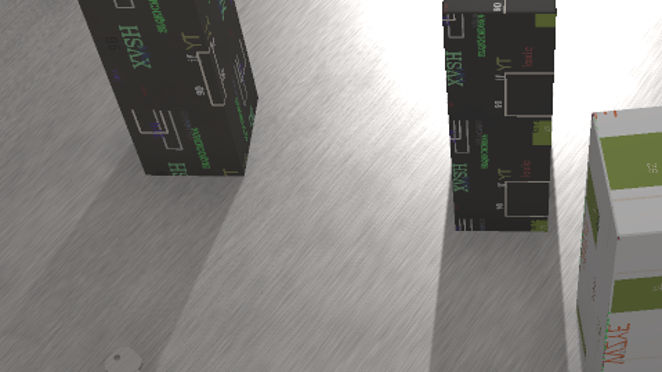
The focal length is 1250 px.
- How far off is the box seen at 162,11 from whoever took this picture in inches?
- 28.2 inches.
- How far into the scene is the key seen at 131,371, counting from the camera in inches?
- I'd estimate 29.9 inches.
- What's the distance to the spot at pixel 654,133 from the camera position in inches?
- It's roughly 23.2 inches from the lens.
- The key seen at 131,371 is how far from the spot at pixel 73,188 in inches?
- I'd say 6.0 inches.
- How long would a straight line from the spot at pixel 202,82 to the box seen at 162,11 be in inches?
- Roughly 2.5 inches in a straight line.
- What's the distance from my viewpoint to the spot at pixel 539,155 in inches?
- 28.5 inches or so.
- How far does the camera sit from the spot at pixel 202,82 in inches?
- Around 30.0 inches.
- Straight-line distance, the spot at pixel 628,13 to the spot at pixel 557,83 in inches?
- I get 3.3 inches.
